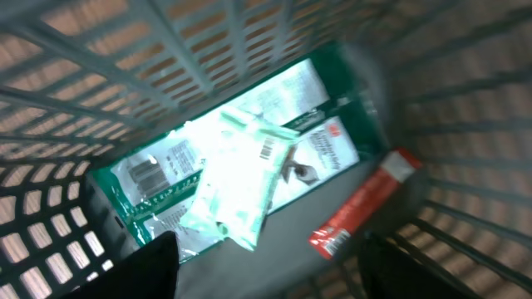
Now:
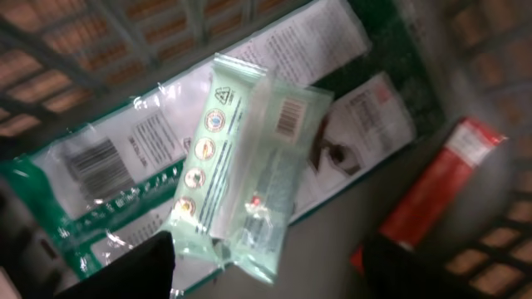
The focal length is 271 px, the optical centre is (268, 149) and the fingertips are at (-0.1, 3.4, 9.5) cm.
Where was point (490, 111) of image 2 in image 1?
[412, 145]
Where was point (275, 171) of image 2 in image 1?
[257, 182]
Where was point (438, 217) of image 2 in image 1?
[371, 214]
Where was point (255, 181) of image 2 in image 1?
[244, 188]
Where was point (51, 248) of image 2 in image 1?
[120, 221]
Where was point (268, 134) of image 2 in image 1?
[254, 158]
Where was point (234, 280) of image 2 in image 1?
[230, 247]
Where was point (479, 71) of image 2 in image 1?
[406, 116]
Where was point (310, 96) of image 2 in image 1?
[283, 134]
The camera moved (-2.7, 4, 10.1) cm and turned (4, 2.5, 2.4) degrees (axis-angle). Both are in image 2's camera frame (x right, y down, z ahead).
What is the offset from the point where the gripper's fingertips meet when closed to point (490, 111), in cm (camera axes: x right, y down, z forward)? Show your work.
Match in image 1: (412, 145)
Lens distortion: small
Corrected for the turn = (412, 145) rotated by (-4, -2.5, -2.4) degrees = (397, 158)
Parallax in x = 397 - 490 = -93 px
Pixels from centre = 397 - 268 = 129 px
Depth = (focal length × move right - pixels from centre × move ahead) / parallax = (271 × (-2.7) - 129 × 10.1) / (-93) = (-731.7 - 1302.9) / (-93) = -2034.6 / (-93) = 21.9 cm
Right of the camera ≈ 18.3 cm
Down from the camera ≈ -3.1 cm
Offset = (right, down, depth) - fingertips = (18.3, -3.1, 21.9) - (-0.1, 3.4, 9.5) = (18.4, -6.5, 12.4) cm
Between the fingers? no
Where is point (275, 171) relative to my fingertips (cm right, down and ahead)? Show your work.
Match in image 1: (257, 182)
Lens distortion: small
Corrected for the turn = (257, 182) rotated by (-4, -2.5, -2.4) degrees = (247, 202)
Parallax in y = 202 - 171 = 31 px
Pixels from centre = 202 - 149 = 53 px
Depth = (focal length × move down - pixels from centre × move ahead) / parallax = (271 × 4 - 53 × 10.1) / 31 = (1084 - 535.3) / 31 = 548.7 / 31 = 17.7 cm
Right of the camera = (x - centre x) × depth / focal length = (275 - 268) × 17.7 / 271 = 0.5 cm
Down from the camera = (y - centre y) × depth / focal length = (171 - 149) × 17.7 / 271 = 1.4 cm
Offset = (right, down, depth) - fingertips = (0.5, 1.4, 17.7) - (-0.1, 3.4, 9.5) = (0.6, -2.0, 8.2) cm
Between the fingers? no
